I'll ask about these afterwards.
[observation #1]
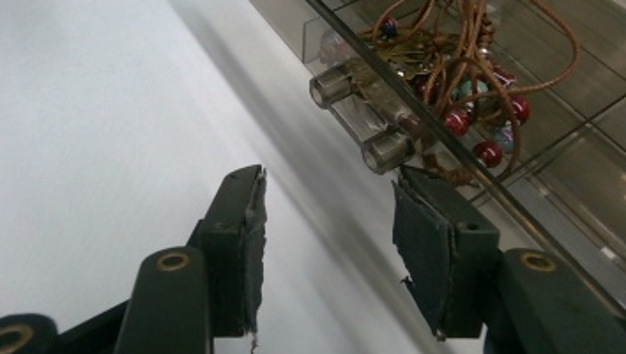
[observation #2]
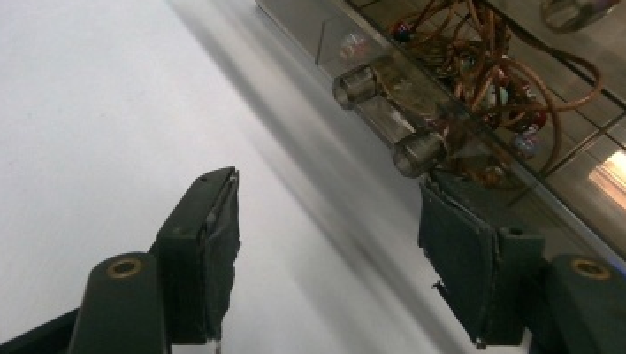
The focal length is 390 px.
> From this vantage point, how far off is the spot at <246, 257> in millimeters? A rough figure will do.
About 137mm
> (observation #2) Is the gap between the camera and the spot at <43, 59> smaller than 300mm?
Yes
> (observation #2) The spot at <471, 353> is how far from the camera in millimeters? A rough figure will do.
About 129mm
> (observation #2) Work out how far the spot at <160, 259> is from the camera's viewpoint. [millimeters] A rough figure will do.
About 67mm
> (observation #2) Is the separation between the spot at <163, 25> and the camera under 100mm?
No
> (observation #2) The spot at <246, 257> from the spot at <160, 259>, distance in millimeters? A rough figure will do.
About 71mm
